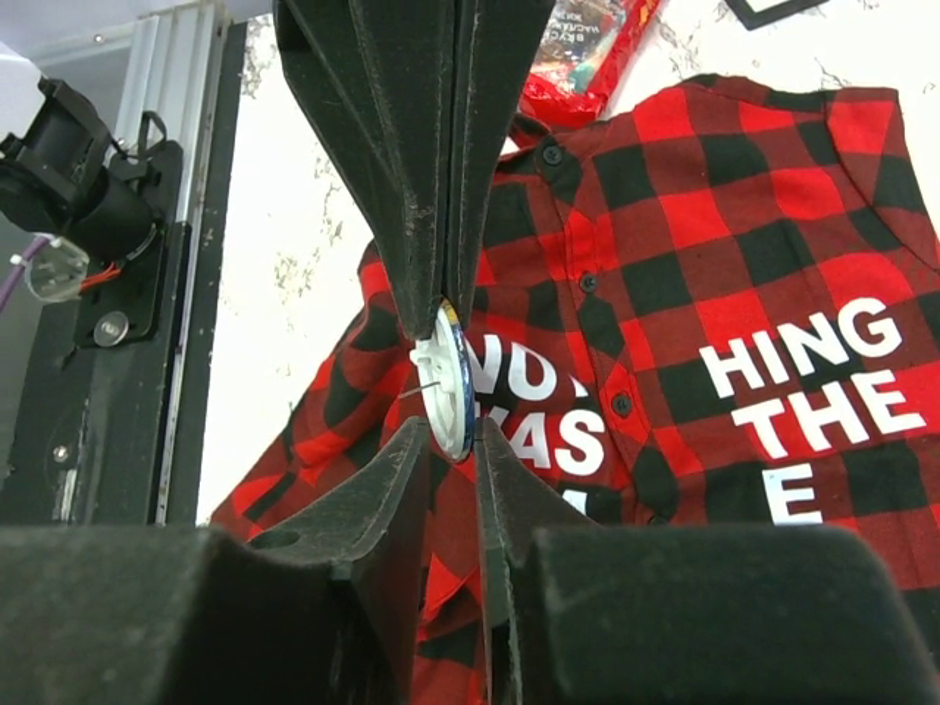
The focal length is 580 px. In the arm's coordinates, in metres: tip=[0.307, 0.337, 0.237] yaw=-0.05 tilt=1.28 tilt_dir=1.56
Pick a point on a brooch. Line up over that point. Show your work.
Brooch: pixel (450, 379)
Where the gripper would land: (450, 431)
Error right in the image ≈ 0.004 m
Error up in the image ≈ 0.007 m
Image right, in the arm's axes = (cos(yaw), sin(yaw)) = (cos(-0.05), sin(-0.05)) = (0.999, -0.050)
Image up, in the arm's axes = (-sin(yaw), cos(yaw)) = (0.050, 0.999)
Move = error right * image right + error up * image up = 0.004 * (0.999, -0.050) + 0.007 * (0.050, 0.999) = (0.004, 0.007) m
New position = tip + move = (0.307, 0.337) + (0.004, 0.007) = (0.311, 0.344) m
Distance to move = sqrt(0.004^2 + 0.007^2) = 0.008 m
Lined up already (within 0.02 m)? 0.008 < 0.02, so yes
